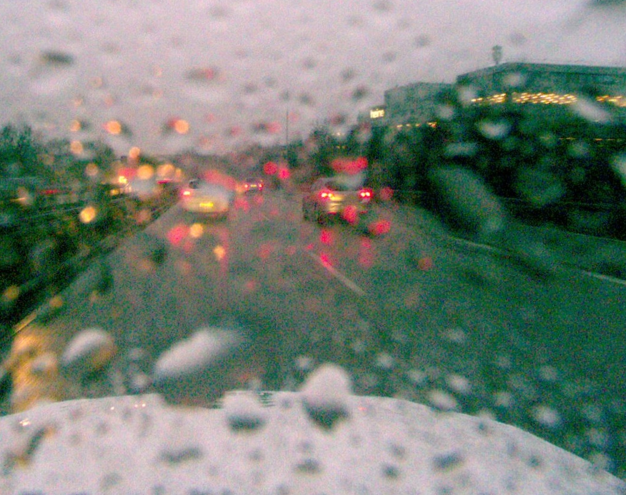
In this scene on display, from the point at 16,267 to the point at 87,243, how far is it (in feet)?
9.47

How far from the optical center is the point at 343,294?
7.71m

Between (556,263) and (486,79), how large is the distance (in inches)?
816

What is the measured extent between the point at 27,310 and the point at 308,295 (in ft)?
11.3

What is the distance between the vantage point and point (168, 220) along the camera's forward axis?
1925cm

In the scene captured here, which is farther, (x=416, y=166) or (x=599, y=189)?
(x=416, y=166)

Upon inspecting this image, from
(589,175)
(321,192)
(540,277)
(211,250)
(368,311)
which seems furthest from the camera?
(589,175)

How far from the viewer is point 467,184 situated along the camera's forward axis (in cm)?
3019

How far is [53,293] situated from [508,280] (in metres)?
6.35

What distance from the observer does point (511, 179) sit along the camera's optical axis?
26049 mm

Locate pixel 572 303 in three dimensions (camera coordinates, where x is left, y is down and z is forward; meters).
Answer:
(-2.93, 0.59, 7.43)

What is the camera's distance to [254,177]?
157 ft

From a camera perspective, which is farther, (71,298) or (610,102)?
(610,102)

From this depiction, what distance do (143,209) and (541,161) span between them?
53.0ft

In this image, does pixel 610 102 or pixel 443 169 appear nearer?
pixel 610 102

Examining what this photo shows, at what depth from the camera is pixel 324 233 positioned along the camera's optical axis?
18158mm

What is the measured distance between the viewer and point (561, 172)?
88.3 feet

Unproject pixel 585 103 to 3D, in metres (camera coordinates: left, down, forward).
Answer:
(-11.34, -6.16, 26.14)

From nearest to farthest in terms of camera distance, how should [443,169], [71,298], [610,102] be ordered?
[71,298] < [610,102] < [443,169]

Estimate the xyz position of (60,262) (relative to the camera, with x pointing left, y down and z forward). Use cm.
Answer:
(432, 29, 942)

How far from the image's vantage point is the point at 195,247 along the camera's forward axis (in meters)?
19.5

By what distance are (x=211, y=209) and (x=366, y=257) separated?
5394 millimetres

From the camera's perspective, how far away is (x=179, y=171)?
62.8 feet
